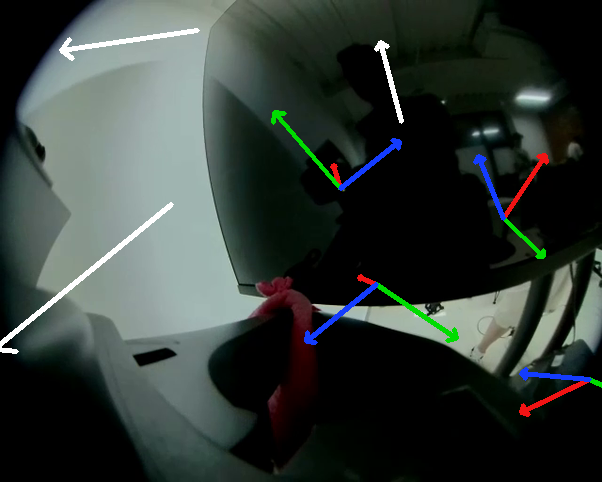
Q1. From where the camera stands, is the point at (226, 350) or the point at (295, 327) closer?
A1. The point at (226, 350).

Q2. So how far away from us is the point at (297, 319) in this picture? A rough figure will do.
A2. Around 4 inches.

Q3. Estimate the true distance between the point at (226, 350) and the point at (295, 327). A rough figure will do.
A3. Around 2 inches.

